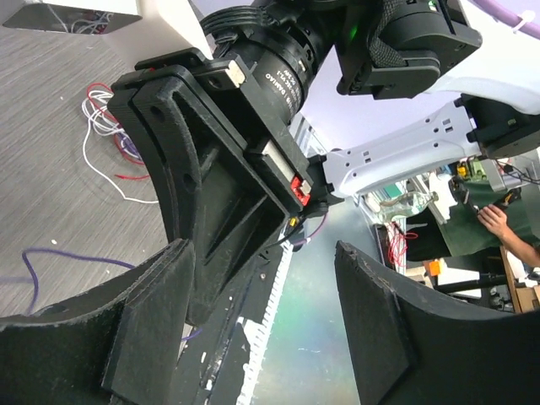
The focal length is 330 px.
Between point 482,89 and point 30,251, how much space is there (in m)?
0.434

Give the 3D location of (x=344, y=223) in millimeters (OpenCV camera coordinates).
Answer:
(178, 46, 802)

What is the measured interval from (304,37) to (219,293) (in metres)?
0.147

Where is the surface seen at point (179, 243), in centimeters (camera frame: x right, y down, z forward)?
(-3.7, 1.6, 13.5)

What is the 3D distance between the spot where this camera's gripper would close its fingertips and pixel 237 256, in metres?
0.041

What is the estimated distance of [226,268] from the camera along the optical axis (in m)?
0.182

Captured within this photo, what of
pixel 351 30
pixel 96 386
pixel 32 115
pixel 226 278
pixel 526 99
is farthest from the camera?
pixel 32 115

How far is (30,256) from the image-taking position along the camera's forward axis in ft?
1.035

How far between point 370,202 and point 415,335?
0.894 meters

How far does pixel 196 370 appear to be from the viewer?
405 mm

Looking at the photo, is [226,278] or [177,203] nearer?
[177,203]

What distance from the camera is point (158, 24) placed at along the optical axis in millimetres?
128

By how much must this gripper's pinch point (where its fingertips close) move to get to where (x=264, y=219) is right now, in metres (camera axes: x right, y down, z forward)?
(0.000, -0.009, 0.042)

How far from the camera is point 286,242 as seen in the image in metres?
0.612

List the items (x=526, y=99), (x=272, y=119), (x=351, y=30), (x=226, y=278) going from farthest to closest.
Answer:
(x=526, y=99), (x=351, y=30), (x=226, y=278), (x=272, y=119)

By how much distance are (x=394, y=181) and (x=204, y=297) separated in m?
0.364

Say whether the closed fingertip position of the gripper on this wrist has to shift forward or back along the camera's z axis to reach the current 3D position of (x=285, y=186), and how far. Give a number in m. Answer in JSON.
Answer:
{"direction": "forward", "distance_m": 0.021}

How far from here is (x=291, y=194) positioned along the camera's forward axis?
175 millimetres

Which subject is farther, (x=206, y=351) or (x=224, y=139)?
(x=206, y=351)

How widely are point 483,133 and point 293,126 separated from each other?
1.466ft

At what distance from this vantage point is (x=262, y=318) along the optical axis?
0.510 meters

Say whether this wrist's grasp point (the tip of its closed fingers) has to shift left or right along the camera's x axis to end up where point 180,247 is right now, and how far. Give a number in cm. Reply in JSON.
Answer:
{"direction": "left", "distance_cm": 3.2}

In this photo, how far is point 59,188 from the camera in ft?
1.160

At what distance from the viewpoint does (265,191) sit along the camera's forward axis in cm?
17.2

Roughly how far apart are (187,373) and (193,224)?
31.5 centimetres

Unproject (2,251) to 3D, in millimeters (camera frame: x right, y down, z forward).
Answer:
(-246, 43, 301)

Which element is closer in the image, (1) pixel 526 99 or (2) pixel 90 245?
(1) pixel 526 99
